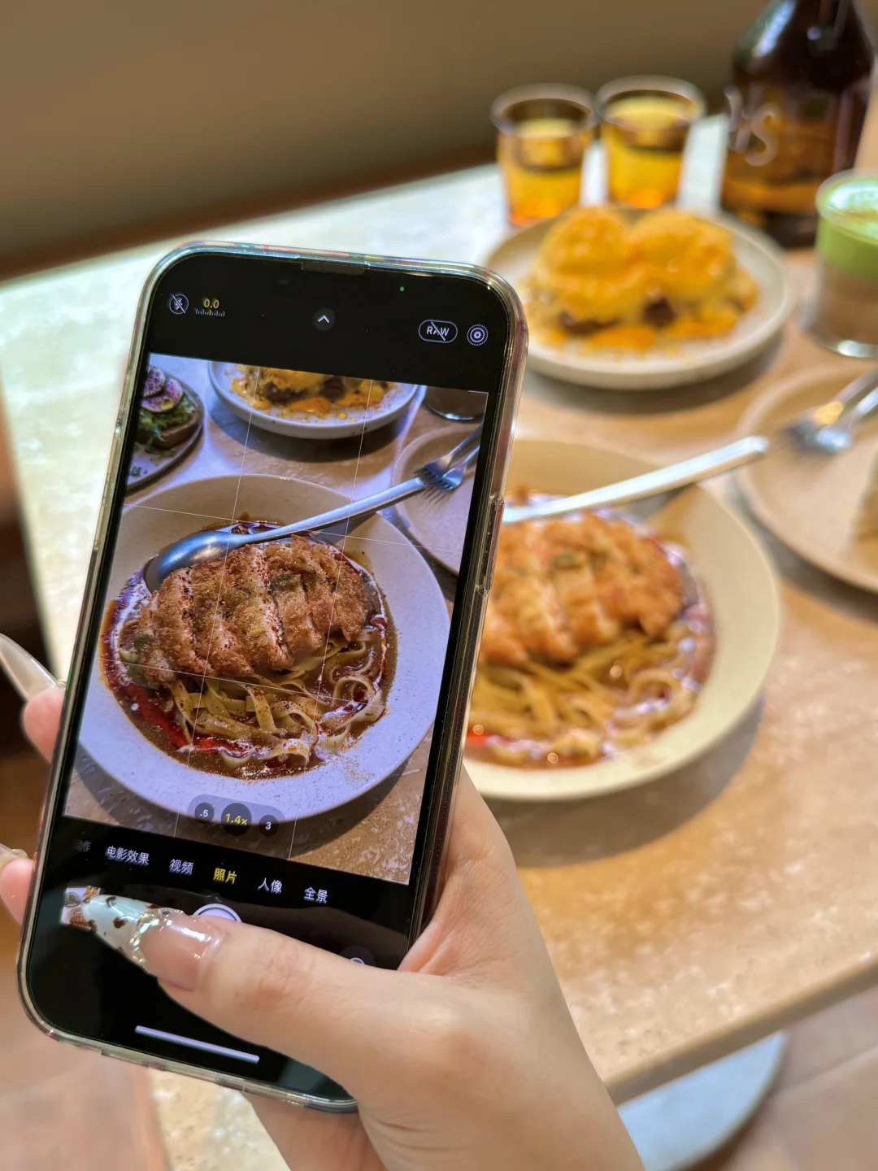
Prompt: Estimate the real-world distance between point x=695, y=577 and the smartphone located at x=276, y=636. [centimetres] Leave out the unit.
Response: 14.0

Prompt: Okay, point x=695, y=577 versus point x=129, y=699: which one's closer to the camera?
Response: point x=129, y=699

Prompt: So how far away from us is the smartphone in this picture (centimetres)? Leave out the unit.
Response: 27.5

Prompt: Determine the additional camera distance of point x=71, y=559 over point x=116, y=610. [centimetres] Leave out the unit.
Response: 11.1

